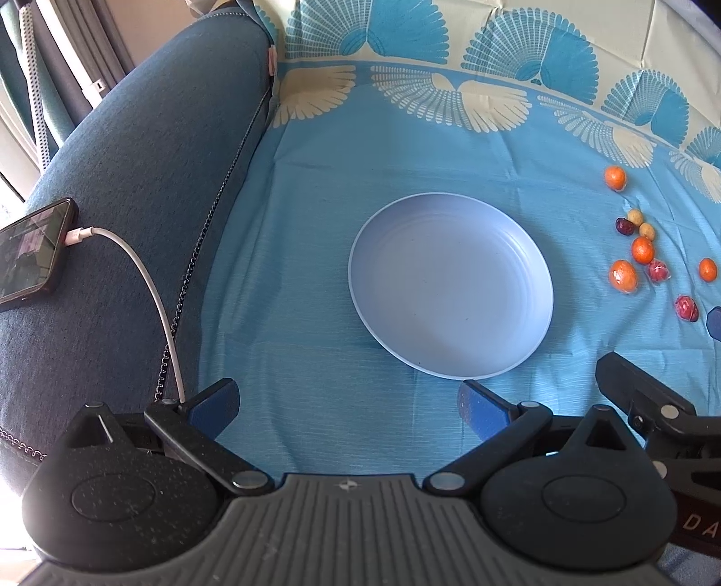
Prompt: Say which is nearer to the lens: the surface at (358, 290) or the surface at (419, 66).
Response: the surface at (358, 290)

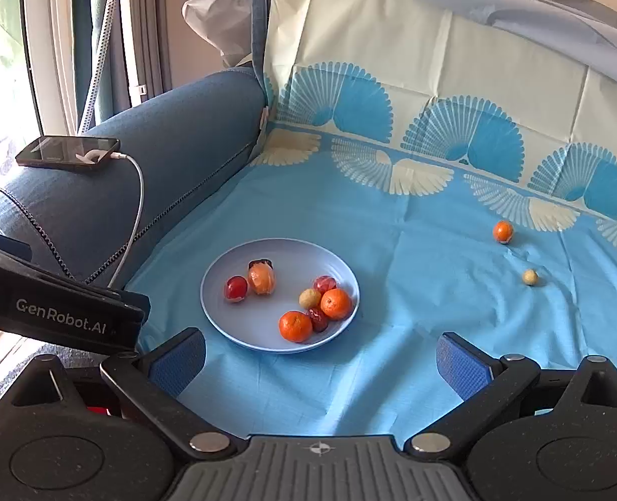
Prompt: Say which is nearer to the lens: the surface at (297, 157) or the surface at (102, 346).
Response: the surface at (102, 346)

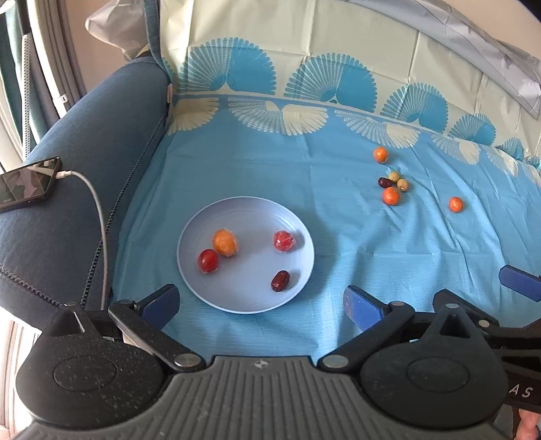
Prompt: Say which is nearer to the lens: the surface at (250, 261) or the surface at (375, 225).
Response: the surface at (250, 261)

